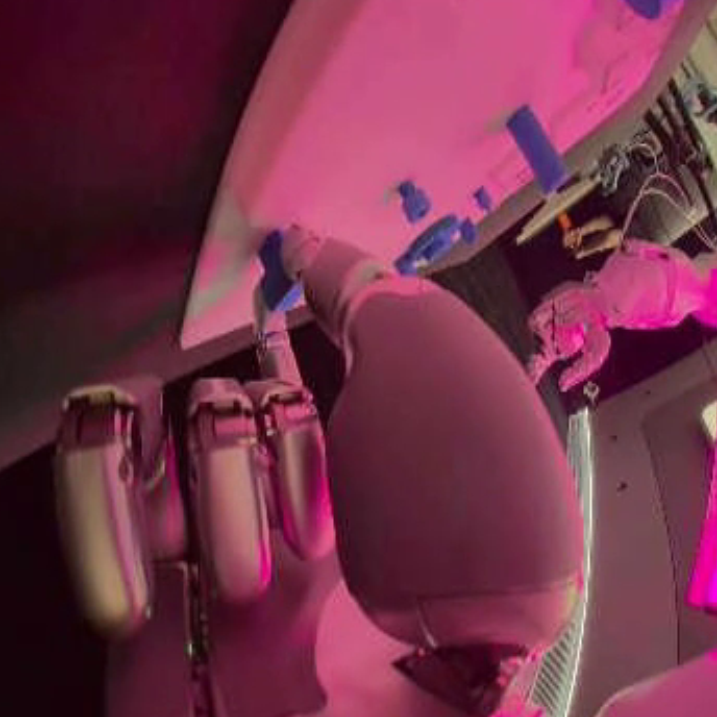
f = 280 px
**What distance is the spot at pixel x=255, y=192 from the camera at? Give it in inches. Answer in JSON.**
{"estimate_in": 3.0}

**Can you tell me whether the spot at pixel x=167, y=365 or the spot at pixel x=186, y=230 is closer to the camera? Answer in JSON.**
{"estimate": "spot at pixel x=186, y=230"}

**What is the distance between the camera and the spot at pixel x=142, y=269? Give it in inches. Answer in JSON.**
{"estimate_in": 3.6}

**Report the point-to-point distance between the spot at pixel x=419, y=153 and the spot at pixel x=422, y=80. Give it in inches. Answer in JSON.**
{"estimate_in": 1.5}

**Pick the nearer of the spot at pixel x=419, y=153 and the spot at pixel x=422, y=80. Answer in JSON.**
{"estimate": "spot at pixel x=422, y=80"}

